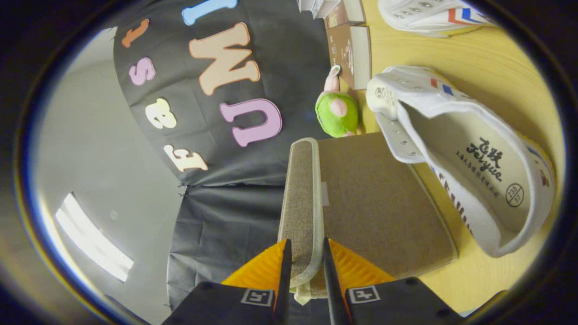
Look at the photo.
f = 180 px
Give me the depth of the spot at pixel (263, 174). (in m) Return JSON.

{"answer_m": 1.3}

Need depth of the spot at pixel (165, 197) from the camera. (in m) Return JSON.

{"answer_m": 1.4}

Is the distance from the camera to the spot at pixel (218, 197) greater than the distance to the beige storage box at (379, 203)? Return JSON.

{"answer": true}

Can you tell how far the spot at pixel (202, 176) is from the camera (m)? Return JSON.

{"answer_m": 1.4}

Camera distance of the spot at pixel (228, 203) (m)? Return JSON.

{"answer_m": 1.2}

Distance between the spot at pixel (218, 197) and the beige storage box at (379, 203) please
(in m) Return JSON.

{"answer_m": 1.3}

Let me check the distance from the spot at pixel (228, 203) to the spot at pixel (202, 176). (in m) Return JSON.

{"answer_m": 0.4}

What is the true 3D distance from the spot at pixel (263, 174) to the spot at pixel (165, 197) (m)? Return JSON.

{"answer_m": 1.0}

